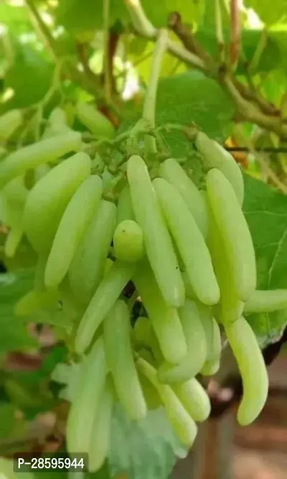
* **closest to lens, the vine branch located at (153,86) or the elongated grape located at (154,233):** The elongated grape.
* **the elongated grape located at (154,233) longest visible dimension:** 4.4 centimetres.
